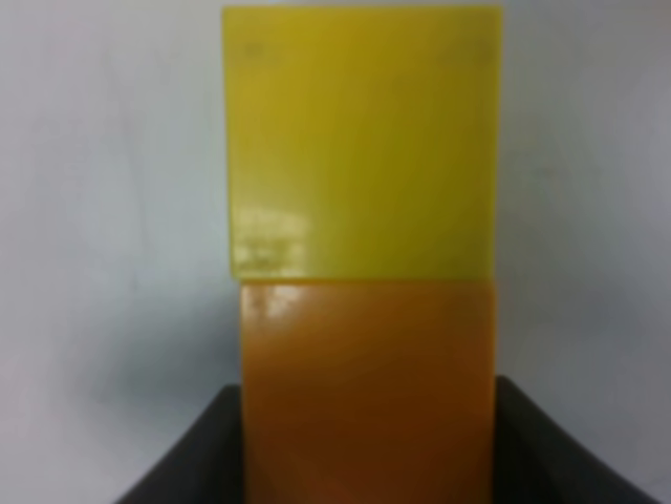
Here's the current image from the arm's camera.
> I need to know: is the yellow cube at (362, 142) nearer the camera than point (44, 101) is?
yes
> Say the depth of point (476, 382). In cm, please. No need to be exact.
10
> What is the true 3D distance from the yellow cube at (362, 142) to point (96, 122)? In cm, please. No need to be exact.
6
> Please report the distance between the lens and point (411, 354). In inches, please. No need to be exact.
4
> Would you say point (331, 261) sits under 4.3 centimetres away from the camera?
no
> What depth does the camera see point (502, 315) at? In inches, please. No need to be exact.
5
